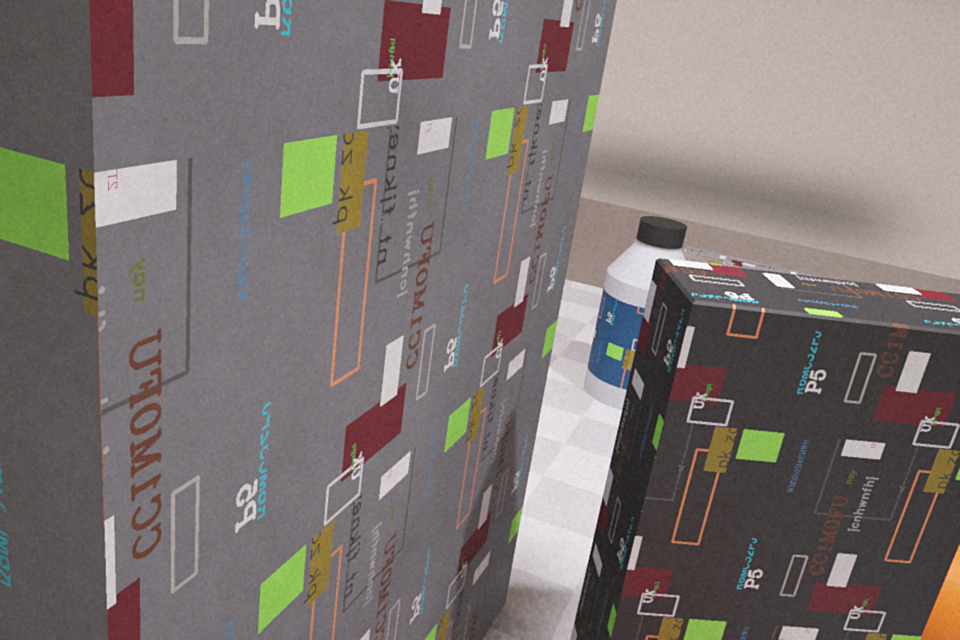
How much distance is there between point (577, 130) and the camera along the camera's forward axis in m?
0.26

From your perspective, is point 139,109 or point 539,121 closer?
point 139,109

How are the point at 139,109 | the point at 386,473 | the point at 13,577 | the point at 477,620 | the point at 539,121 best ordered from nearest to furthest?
the point at 139,109, the point at 13,577, the point at 386,473, the point at 539,121, the point at 477,620

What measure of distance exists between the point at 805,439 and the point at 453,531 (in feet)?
0.35

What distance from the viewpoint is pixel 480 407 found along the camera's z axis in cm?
24.7

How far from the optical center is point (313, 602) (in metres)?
0.18

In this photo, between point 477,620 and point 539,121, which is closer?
point 539,121

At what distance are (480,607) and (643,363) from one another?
5.15 inches

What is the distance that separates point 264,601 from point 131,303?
0.249 feet

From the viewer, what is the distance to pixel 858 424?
0.22 meters

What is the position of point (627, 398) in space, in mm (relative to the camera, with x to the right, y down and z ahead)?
(45, 24, 251)

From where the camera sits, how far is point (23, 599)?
0.400 feet

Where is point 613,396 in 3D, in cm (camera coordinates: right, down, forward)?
(8.8, 5.0, 54.5)

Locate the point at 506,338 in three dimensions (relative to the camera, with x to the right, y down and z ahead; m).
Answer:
(0.008, 0.006, 0.253)

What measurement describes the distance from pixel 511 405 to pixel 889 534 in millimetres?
118

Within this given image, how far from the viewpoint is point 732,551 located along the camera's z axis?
0.23m

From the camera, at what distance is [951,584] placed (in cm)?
31.2

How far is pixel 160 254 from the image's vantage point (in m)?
0.11

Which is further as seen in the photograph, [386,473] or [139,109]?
[386,473]

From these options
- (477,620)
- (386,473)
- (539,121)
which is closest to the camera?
(386,473)

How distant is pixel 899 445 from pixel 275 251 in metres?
0.18

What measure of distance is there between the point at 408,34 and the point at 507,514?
209mm

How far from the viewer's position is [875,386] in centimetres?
21.5
